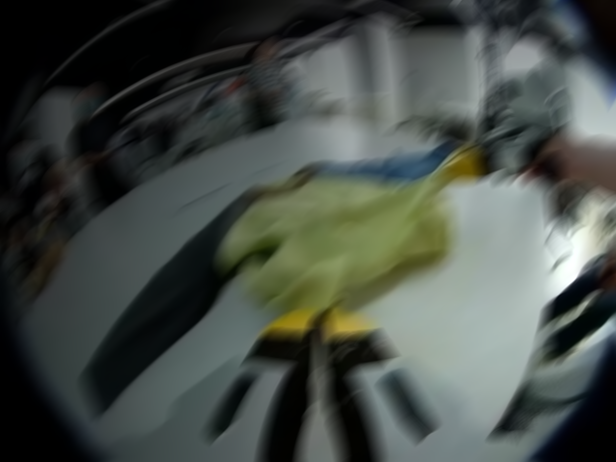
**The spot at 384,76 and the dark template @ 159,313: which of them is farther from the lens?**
spot at 384,76

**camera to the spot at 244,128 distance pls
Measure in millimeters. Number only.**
2048

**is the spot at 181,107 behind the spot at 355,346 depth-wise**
Yes.

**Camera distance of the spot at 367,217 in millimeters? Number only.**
191

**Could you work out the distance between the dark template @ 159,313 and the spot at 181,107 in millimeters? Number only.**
6546

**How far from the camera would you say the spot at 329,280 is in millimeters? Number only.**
141

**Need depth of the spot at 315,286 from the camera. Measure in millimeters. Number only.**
140

